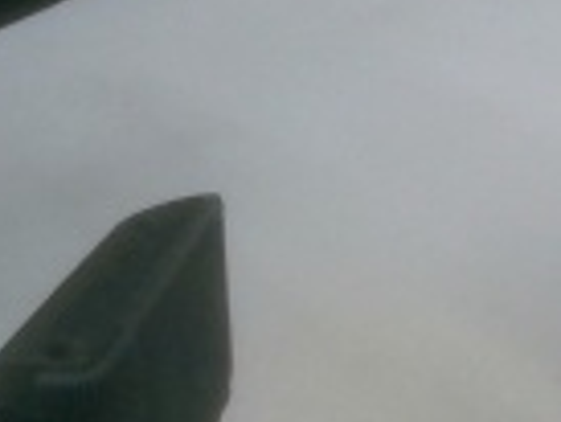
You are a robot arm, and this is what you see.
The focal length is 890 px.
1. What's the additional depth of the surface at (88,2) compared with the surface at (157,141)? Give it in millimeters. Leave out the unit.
149
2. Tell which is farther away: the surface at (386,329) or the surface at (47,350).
surface at (386,329)
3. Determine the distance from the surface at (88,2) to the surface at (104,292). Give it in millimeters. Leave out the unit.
515
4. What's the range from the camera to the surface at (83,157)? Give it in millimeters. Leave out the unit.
421
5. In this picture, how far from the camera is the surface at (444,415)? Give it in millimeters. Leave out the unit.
253
